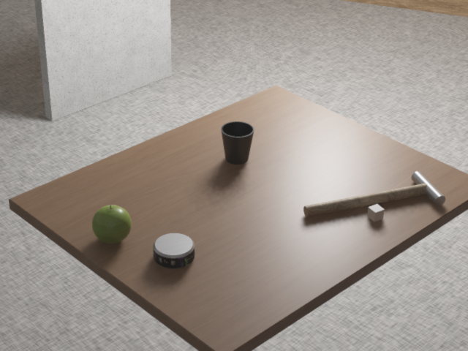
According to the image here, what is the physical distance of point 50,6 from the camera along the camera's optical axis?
3.58m

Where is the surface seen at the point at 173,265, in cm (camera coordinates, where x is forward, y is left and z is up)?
(190.4, 12.2, -18.1)

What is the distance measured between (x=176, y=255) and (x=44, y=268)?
3.954ft

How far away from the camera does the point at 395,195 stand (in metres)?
2.13

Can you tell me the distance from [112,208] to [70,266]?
109.5 cm

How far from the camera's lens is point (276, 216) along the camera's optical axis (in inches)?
82.09

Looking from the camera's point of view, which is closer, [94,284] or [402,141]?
[94,284]

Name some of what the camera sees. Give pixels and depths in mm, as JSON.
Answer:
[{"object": "cube", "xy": [375, 213], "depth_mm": 2061}, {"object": "can", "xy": [173, 251], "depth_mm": 1908}]

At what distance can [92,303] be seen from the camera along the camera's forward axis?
2849 mm

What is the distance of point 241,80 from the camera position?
13.668 ft

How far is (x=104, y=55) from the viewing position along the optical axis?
152.20 inches

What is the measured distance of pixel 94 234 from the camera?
1.97 meters

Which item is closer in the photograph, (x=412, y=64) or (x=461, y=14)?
(x=412, y=64)

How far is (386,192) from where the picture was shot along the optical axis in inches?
83.81

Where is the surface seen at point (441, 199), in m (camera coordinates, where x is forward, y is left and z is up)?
(2.125, -0.467, -0.054)

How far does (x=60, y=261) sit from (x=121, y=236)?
1.12 m

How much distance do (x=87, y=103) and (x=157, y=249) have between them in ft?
6.86
